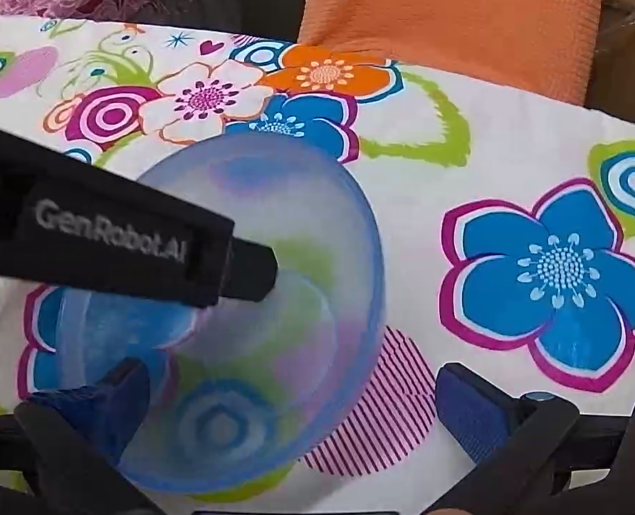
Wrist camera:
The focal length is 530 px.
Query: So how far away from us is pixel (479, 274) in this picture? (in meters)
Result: Estimated at 0.184 meters.
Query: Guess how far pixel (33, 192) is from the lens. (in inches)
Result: Looks like 2.6 inches.
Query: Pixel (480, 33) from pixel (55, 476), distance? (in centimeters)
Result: They're about 64.3 centimeters apart.
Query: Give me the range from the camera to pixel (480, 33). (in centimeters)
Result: 58.2 centimeters from the camera.
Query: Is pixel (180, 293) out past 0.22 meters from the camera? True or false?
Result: false
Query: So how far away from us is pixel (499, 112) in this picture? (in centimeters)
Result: I'd say 23.2 centimeters.
